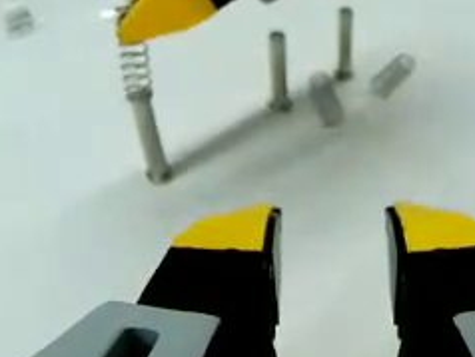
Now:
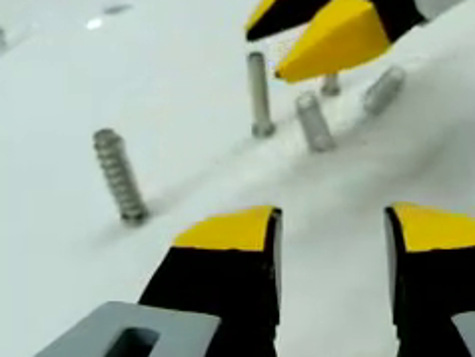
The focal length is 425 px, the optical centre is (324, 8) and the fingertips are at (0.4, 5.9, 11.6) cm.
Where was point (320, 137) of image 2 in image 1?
[333, 114]
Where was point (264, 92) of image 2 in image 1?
[282, 69]
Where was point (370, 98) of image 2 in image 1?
[379, 83]
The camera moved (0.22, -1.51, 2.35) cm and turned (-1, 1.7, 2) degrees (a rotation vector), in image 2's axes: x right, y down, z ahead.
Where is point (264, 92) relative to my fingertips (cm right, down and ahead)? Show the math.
In image 1: (282, 69)
Lens distortion: small
Corrected for the turn = (282, 69) rotated by (1, -1.7, -2) degrees = (271, 63)
Shift in y = 63 - 92 = -29 px
Pixels from centre = 63 - 8 = 55 px
Depth = (focal length * move down - pixels from centre * move ahead) / shift = (425 * (-1.51) - 55 * 2.35) / (-29) = (-641.75 - 129.25) / (-29) = -771 / (-29) = 26.6 cm
Right of the camera: about -3.9 cm
Down from the camera: about 5.4 cm
From the fingertips = (right, down, depth) - fingertips = (-3.9, 5.4, 26.6) - (0.4, 5.9, 11.6) = (-4.3, -0.5, 15.0) cm
If I closed now, would that point be between the fingertips? no
